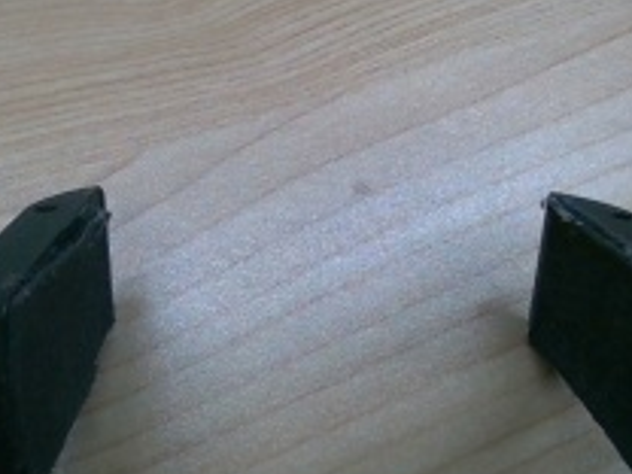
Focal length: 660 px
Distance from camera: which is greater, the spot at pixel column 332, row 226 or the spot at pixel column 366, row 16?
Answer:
the spot at pixel column 366, row 16
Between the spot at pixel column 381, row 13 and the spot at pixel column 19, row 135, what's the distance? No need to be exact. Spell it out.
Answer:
eight centimetres
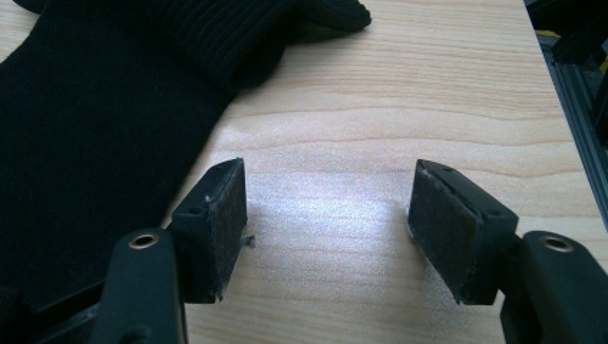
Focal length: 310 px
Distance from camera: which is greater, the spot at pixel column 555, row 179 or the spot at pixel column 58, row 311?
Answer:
the spot at pixel column 555, row 179
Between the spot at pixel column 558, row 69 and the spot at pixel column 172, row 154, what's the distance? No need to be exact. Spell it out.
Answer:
one hundred forty-five centimetres
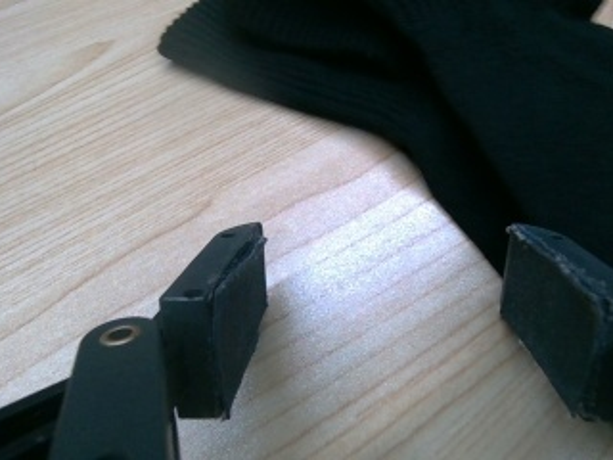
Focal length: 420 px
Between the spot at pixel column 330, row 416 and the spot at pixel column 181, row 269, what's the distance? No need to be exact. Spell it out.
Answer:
six centimetres
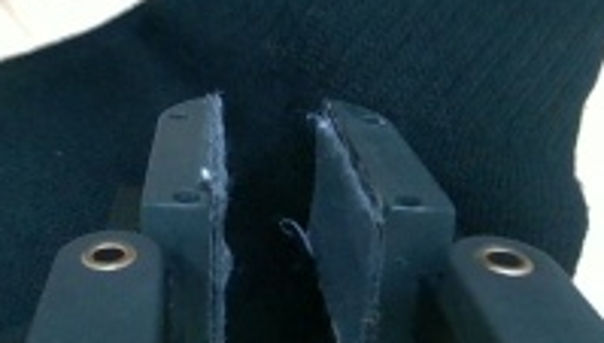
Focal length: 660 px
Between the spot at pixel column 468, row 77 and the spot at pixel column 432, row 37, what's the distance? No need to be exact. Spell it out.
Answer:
one centimetre
